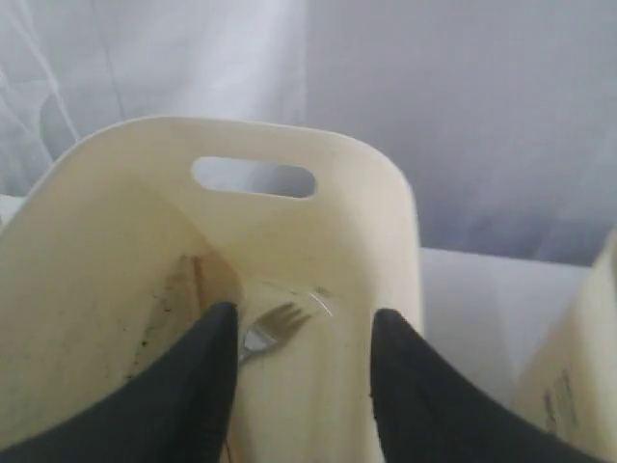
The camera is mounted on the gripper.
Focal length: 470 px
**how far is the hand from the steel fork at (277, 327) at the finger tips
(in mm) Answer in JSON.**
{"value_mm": 237}

